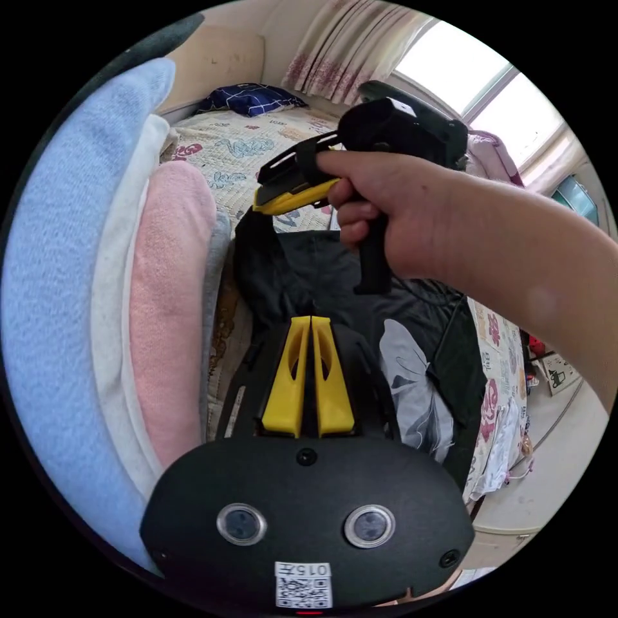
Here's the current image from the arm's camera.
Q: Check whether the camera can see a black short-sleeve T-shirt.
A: yes
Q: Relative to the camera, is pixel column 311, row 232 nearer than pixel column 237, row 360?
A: no
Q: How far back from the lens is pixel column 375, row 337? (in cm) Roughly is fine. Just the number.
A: 36
